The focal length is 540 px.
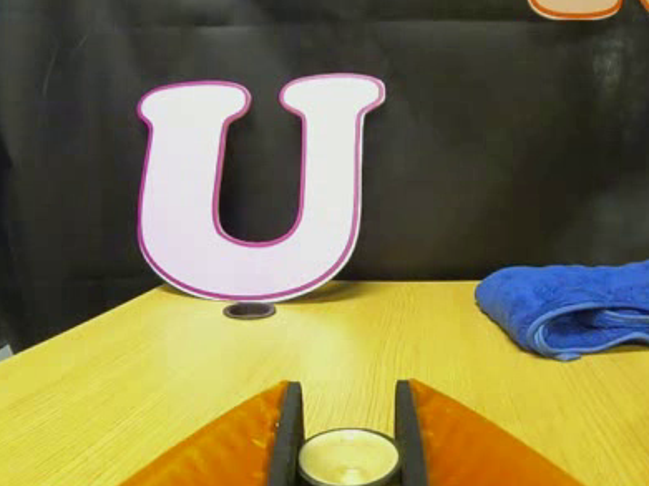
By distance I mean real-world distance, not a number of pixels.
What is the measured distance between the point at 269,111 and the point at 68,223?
28.9 cm

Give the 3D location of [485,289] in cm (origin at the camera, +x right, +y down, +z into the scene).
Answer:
(16.3, 5.8, 52.6)

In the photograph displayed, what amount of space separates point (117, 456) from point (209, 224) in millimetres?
371

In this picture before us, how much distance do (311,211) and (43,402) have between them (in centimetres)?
36.8

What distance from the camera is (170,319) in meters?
0.49

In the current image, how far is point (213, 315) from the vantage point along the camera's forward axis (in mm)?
511

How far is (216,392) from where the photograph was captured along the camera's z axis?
0.34 m

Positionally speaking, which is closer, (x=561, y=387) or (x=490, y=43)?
(x=561, y=387)

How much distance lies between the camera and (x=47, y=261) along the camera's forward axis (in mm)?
589

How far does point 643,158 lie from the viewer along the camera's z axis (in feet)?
1.79

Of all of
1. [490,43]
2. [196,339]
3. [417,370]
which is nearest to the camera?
[417,370]

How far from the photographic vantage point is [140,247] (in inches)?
22.55

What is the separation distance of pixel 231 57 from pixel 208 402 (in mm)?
465

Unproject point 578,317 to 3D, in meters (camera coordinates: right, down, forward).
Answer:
(0.208, 0.078, 0.406)

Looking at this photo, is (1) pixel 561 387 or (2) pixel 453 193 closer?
(1) pixel 561 387

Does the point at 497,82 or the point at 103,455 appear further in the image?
the point at 497,82

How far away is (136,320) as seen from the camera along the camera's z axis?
477 mm

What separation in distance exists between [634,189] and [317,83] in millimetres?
412

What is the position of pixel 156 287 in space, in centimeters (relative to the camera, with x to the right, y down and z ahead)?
(-20.1, 6.7, 62.0)

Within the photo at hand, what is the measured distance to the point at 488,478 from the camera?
0.10 m

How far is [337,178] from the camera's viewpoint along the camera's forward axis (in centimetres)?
58.2

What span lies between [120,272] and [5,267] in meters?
0.15

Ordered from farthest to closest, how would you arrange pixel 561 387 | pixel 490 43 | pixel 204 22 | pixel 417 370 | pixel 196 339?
pixel 204 22 > pixel 490 43 > pixel 196 339 > pixel 417 370 > pixel 561 387
